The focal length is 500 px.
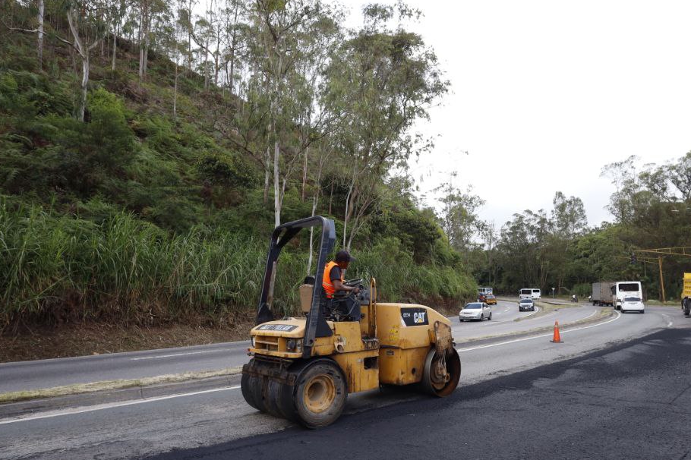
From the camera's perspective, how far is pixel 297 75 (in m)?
18.8

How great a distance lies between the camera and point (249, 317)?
17032 mm

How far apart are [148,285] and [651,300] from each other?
2616 inches

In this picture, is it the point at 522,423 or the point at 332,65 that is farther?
the point at 332,65

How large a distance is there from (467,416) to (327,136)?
16824 mm

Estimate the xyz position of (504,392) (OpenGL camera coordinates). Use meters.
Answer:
(2.38, -2.43, -7.19)

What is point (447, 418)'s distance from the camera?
5.77 meters

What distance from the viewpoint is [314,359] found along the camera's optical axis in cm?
544

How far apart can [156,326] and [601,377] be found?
38.5ft

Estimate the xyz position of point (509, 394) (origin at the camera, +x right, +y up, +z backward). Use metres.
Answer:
(2.42, -2.42, -7.08)

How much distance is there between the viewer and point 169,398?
22.5 feet

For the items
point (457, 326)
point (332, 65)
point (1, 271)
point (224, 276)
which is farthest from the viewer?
point (457, 326)

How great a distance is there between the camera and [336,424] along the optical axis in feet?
18.1

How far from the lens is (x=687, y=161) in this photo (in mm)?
59893

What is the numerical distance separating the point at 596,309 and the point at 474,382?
3870cm

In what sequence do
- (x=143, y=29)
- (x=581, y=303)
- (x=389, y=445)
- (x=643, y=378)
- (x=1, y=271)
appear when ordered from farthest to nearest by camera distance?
(x=581, y=303) → (x=143, y=29) → (x=1, y=271) → (x=643, y=378) → (x=389, y=445)

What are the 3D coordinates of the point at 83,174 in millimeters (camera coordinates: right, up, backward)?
(-9089, 1898, -18392)

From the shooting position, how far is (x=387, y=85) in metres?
23.0

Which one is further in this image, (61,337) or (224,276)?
(224,276)

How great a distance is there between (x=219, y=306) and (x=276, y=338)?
37.4 feet

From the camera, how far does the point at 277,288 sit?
59.1ft

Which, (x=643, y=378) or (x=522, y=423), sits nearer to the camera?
(x=522, y=423)

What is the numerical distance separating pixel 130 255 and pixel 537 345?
11.7 metres
